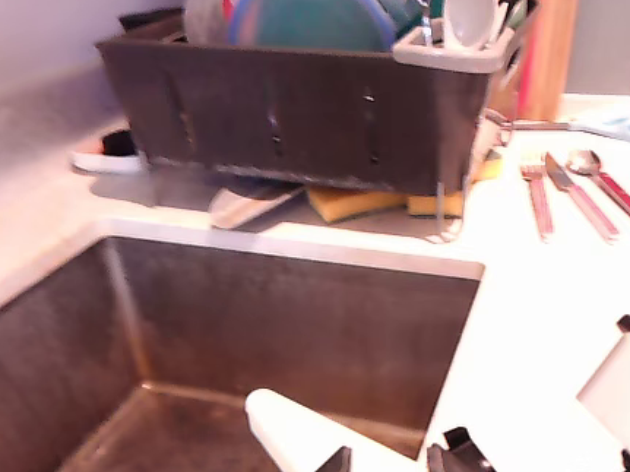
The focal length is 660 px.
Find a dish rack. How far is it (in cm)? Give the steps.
Location: (295, 116)
Edge pixels: (126, 113), (487, 96)
Span in pixels = √((487 - 126)² + (113 - 96)²) = 361 px
Physical span ≈ 32.9 cm
Depth = focal length · physical span / span in pixels = 660 · 32.9 / 361 = 60.1 cm
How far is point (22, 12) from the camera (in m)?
0.689
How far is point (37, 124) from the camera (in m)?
0.731
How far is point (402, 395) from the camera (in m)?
0.667
